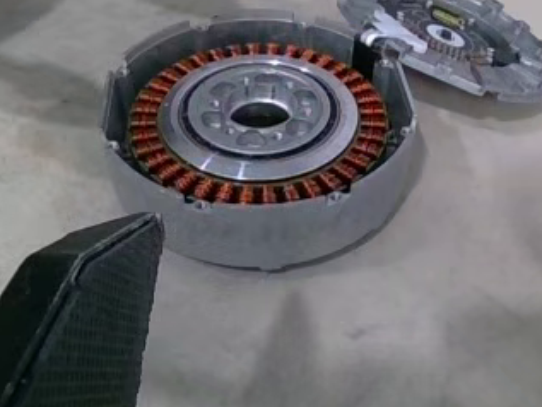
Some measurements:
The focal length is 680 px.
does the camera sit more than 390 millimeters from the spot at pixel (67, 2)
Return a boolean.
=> False
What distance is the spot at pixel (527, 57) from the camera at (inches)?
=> It's 9.8 inches away.
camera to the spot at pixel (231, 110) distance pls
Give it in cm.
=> That's 20.9 centimeters.
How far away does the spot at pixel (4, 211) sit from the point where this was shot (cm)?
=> The spot at pixel (4, 211) sits about 20.7 centimeters away.
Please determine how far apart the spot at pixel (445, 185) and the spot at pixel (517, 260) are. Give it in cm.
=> It comes to 3.4 centimeters.
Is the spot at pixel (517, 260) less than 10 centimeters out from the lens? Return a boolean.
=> False
